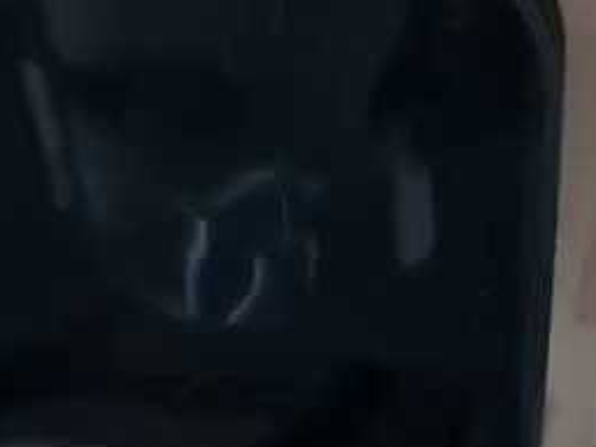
Depth reading at the top basket at [117, 199], in meters? Format: JSON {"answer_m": 0.231}
How far does the camera sit from the point at [250, 203], in meters? Format: JSON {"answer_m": 0.216}
How far are the point at [240, 3] and the top basket at [117, 199] from each other, in meters? Format: JSON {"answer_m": 0.069}
How far off is the point at [240, 3] from whoever took this picture, in meters? Format: JSON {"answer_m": 0.198}
How far does the point at [576, 324] lie from the point of view of this shot, in meters? Format: JSON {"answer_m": 0.225}
